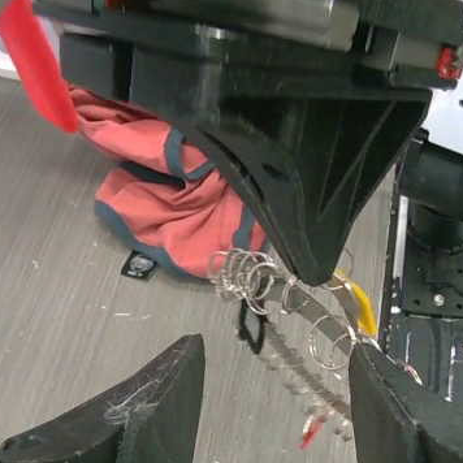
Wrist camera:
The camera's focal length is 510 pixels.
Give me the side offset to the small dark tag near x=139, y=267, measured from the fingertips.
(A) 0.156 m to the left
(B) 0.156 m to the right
(A)
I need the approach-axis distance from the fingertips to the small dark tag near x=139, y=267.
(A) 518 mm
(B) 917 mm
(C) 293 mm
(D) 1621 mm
(C)
